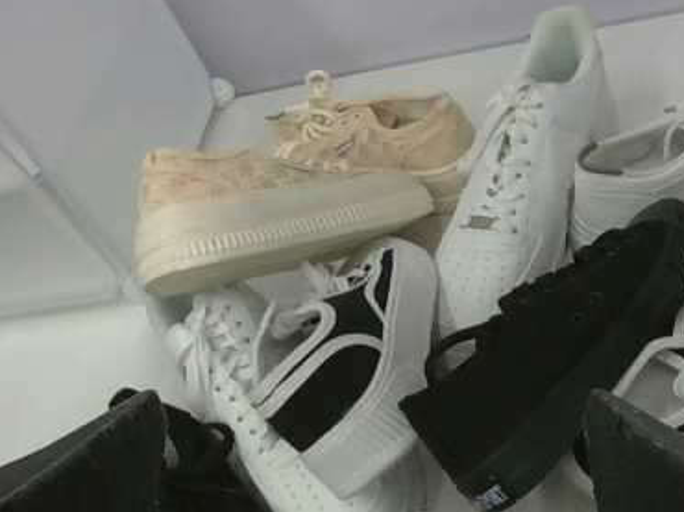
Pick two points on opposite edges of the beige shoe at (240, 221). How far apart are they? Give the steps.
Real span ≈ 18.9 cm
Edges: (139, 221), (409, 221)
Span in pixels = 409 - 139 = 270 px
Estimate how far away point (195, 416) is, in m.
0.486
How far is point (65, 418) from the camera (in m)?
0.627
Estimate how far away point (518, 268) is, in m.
0.486
